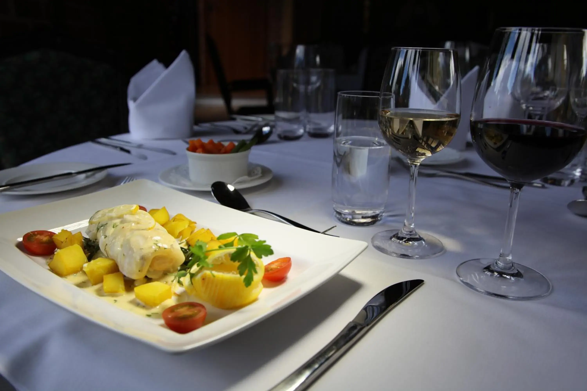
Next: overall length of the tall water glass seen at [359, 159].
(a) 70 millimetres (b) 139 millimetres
(b)
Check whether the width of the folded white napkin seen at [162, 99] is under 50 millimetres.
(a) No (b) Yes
(a)
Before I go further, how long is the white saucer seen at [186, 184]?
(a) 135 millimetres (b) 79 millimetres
(a)
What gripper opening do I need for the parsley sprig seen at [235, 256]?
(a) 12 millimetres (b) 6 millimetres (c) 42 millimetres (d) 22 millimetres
(c)
